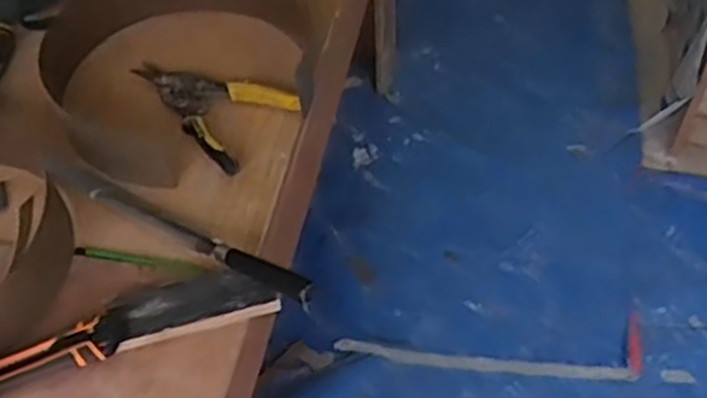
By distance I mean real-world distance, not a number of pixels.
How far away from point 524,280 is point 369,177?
440mm

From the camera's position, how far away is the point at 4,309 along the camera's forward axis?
791mm

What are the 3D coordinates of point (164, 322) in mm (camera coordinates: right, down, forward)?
(-193, 127, 847)

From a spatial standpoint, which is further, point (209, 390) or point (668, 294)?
point (668, 294)

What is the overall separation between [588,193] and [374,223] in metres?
0.486

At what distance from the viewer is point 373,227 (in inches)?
71.47

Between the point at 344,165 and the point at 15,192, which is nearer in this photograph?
the point at 15,192

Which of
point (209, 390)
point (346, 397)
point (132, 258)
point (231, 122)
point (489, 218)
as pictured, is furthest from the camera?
point (489, 218)

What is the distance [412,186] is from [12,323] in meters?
1.128

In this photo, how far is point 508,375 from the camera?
4.909 feet

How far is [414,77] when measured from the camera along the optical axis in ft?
6.611

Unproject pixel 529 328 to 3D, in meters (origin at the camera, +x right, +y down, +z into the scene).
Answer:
(0.334, 0.247, 1.534)

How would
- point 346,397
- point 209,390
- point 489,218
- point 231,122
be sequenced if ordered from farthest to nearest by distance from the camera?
point 489,218, point 346,397, point 231,122, point 209,390

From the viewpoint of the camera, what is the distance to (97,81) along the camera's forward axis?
3.617 ft

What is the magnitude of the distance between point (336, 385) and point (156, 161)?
0.675 meters

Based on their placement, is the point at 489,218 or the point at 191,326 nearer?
the point at 191,326

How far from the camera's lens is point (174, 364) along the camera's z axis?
821 mm

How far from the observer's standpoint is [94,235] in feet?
3.126

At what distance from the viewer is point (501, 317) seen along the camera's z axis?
5.064 ft

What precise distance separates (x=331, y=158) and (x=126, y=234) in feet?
3.218

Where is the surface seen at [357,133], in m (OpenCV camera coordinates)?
(0.011, -0.151, 1.904)

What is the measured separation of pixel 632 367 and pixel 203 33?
0.947 meters

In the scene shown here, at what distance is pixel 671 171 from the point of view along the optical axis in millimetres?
1826
